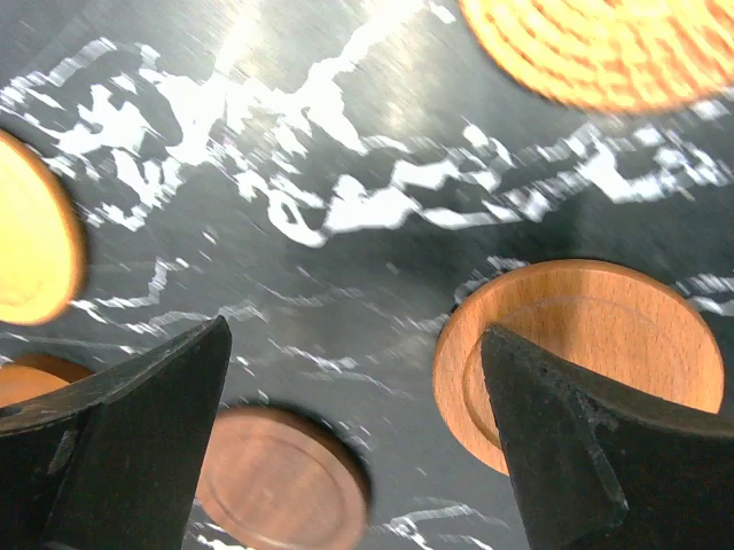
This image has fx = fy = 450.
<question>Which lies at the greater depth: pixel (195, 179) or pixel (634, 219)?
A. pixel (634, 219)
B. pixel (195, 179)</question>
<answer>B.</answer>
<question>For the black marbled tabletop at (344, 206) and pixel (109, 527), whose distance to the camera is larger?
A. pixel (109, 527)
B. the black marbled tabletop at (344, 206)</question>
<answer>B.</answer>
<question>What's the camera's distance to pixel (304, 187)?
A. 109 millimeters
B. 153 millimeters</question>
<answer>B.</answer>
